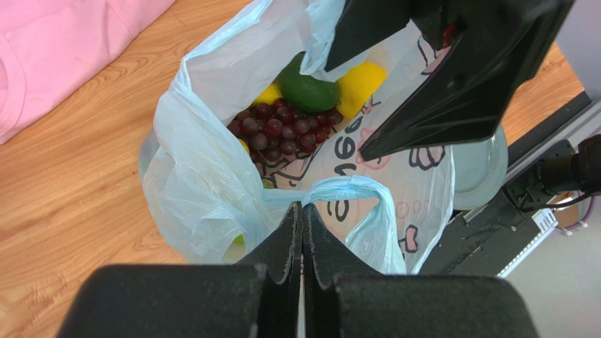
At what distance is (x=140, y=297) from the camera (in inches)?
1.26

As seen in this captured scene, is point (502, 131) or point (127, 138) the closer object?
point (127, 138)

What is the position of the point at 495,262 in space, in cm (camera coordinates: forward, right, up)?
(49.4, 31.1, -14.8)

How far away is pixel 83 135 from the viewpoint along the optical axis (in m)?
0.368

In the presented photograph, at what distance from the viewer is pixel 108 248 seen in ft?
1.158

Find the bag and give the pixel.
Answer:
[204, 176]

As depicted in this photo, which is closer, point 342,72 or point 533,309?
point 342,72

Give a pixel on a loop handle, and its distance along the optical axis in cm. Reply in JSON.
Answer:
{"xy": [352, 189], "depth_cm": 15.4}

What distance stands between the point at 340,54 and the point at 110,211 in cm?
32.1

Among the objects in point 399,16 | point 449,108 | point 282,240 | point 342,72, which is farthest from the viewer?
point 342,72

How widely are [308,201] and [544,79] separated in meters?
0.713

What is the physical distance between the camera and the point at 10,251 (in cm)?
32.8

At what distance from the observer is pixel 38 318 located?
0.324m

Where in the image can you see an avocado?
(306, 88)

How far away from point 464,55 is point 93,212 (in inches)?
15.81

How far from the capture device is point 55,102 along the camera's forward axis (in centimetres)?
35.9

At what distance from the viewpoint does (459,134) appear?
178 mm

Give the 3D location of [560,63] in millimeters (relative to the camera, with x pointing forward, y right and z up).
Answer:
(642, 544, 231)

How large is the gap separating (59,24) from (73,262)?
28.3cm

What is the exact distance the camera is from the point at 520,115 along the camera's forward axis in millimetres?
581
